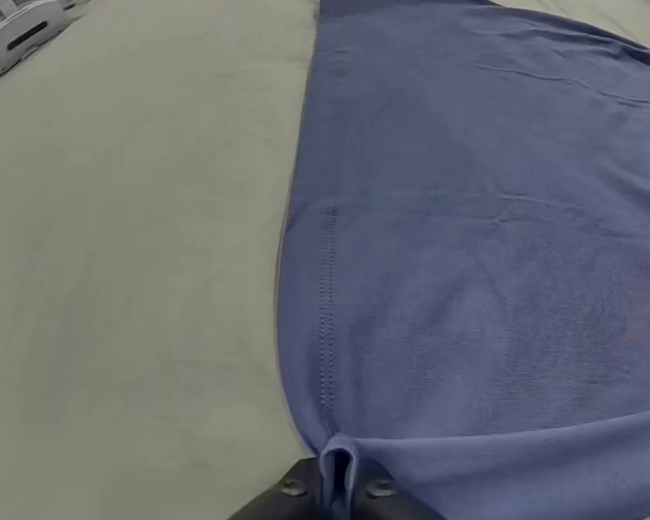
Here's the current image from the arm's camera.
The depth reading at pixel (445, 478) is 106 mm.
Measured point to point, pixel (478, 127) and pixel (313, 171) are 98 mm apart.
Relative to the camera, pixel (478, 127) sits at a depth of 189 mm.
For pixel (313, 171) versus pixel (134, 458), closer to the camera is pixel (134, 458).
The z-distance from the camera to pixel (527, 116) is 195 mm.
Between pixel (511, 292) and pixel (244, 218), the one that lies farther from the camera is pixel (244, 218).
